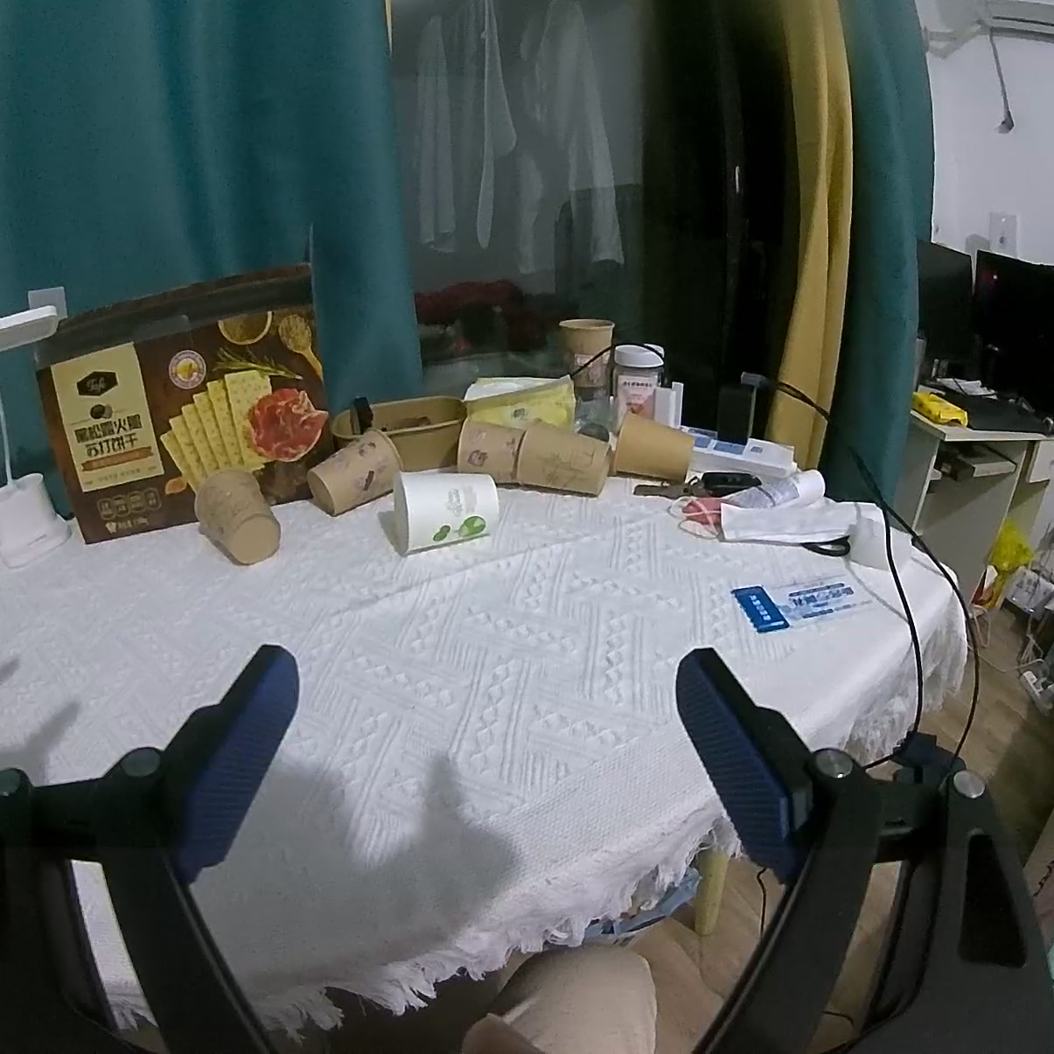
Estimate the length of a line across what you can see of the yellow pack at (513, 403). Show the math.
Real size: about 12.6 cm
Endpoints: (464, 403), (575, 403)
Size in the image = 575 - 464 = 111 px
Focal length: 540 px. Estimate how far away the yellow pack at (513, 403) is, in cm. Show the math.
Depth = focal length * real size / size in the image = 540 * 12.6 / 111 = 61.3 cm
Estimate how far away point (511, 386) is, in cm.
62.9
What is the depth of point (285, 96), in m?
0.460
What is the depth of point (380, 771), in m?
0.270
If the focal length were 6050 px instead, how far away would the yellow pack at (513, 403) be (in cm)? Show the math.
Depth = focal length * real size / size in the image = 6050 * 12.6 / 111 = 686.8 cm
